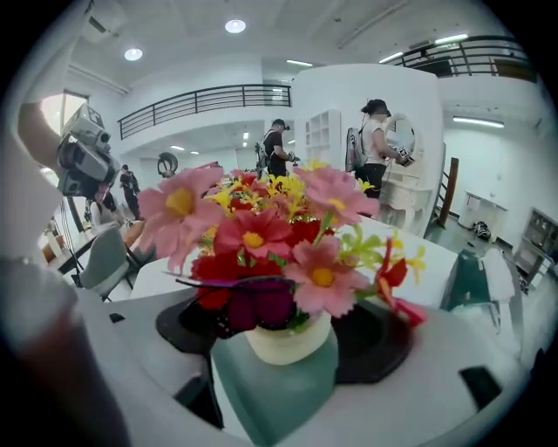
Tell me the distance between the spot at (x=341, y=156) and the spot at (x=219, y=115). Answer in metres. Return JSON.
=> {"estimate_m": 3.69}
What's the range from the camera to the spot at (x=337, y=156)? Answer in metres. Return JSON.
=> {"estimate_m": 2.23}
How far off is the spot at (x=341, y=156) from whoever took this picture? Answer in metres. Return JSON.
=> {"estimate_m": 2.20}
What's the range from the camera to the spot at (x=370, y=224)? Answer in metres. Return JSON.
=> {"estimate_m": 0.37}
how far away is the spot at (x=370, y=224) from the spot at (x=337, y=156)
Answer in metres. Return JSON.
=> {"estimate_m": 2.38}
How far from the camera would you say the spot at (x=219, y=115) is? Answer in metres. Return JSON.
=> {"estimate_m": 3.13}
